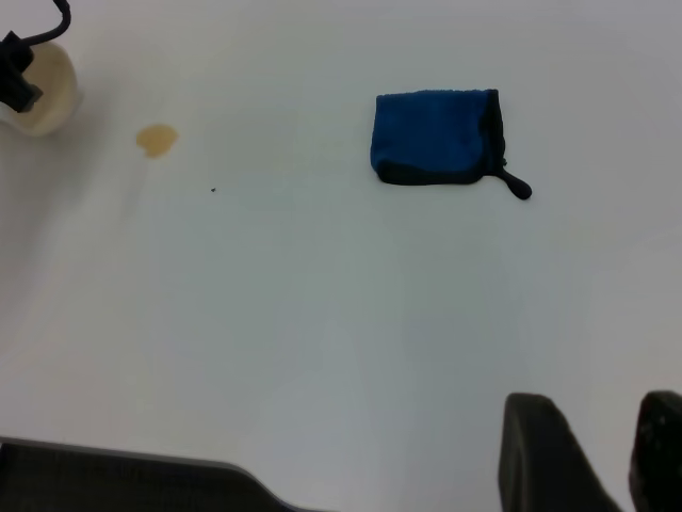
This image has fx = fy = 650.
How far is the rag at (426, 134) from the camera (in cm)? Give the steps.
True size ≈ 12.6 cm
Opposite edges: (373, 128), (504, 144)
Apparent size = √((504 - 373)² + (144 - 128)²) = 132 px
Distance = focal length · true size / apparent size = 650 · 12.6 / 132 = 62.0 cm
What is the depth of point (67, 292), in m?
0.545
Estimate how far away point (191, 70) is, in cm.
68.9
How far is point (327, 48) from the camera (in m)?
0.706
